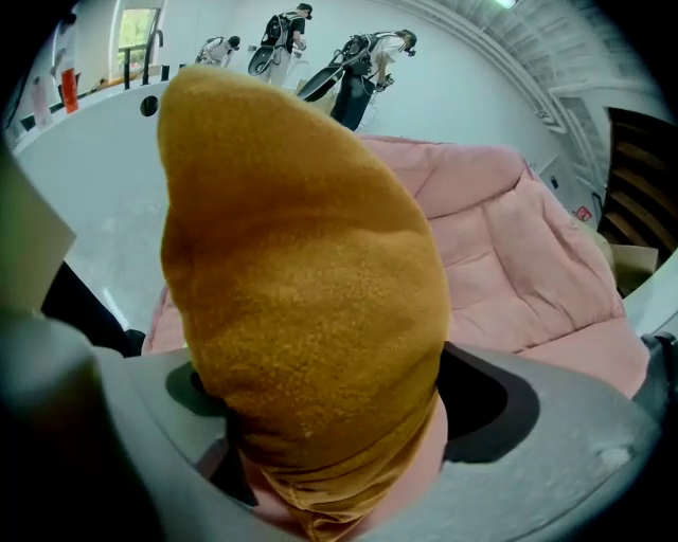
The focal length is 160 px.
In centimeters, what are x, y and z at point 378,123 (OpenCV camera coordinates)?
(65.0, -219.7, 196.8)

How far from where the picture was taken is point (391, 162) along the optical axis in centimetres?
29.9

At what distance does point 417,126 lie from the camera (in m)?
1.79

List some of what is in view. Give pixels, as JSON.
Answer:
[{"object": "orange pillow", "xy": [306, 297]}]

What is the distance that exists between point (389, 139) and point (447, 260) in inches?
12.09

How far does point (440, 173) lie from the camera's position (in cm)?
30.5

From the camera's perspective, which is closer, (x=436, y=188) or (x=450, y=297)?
(x=450, y=297)

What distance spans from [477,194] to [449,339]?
33.9 cm

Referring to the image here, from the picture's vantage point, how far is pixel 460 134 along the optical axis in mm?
1529

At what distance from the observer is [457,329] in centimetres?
23.1

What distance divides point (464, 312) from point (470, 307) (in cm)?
1.7

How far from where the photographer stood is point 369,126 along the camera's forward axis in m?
2.03

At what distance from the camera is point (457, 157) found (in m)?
0.28

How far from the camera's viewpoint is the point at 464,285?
0.27 metres

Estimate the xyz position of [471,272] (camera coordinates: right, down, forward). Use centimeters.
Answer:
(28.0, 1.7, 27.4)

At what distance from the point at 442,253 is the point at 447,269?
3.7 cm
